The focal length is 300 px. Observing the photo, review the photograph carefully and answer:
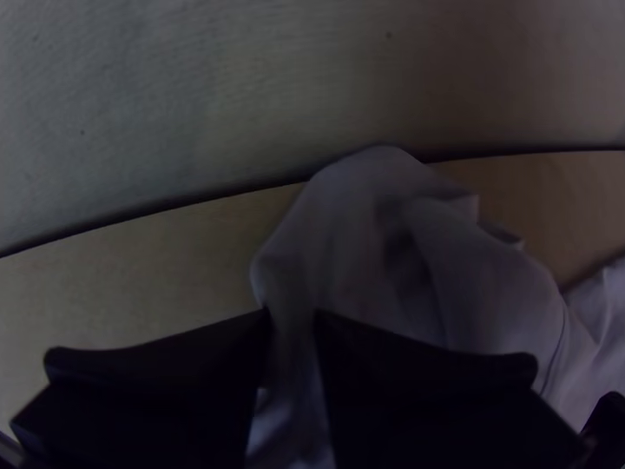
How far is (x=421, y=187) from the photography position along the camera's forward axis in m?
0.139

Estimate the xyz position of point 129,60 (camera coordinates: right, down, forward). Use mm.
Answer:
(-68, -67, 84)

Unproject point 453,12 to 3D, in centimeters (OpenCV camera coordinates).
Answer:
(6.3, -9.5, 9.1)

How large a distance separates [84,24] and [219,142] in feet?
0.290

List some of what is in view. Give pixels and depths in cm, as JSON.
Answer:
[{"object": "t-shirt", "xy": [380, 252], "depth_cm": 12.5}]

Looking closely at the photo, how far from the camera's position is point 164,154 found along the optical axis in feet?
0.441

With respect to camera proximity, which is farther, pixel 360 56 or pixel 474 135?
pixel 474 135

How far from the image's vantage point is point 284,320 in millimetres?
108

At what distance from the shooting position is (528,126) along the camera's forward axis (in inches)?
6.64

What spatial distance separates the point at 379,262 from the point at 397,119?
0.081 m

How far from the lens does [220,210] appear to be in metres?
0.141

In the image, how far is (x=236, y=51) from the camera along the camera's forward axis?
97mm

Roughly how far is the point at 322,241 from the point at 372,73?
0.262ft

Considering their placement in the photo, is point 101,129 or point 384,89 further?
point 384,89

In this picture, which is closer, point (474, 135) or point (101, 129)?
point (101, 129)

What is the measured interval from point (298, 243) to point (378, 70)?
86mm

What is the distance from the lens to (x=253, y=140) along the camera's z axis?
0.472 ft

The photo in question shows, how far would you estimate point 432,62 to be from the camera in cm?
11.7
